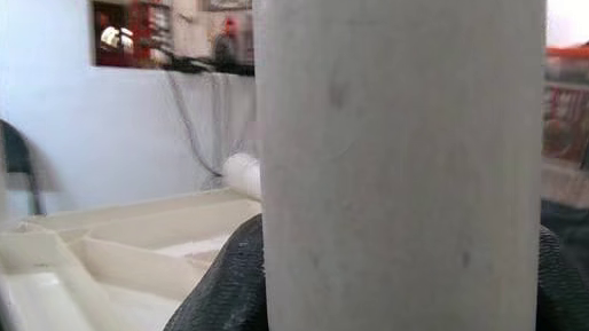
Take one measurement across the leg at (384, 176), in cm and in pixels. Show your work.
Real size ≈ 3.5 cm
Edges: (264, 176), (539, 176)
Size in the image = 539 − 264 = 275 px
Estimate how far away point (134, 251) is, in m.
0.366
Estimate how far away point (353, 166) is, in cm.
5.3
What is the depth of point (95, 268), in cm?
36.4
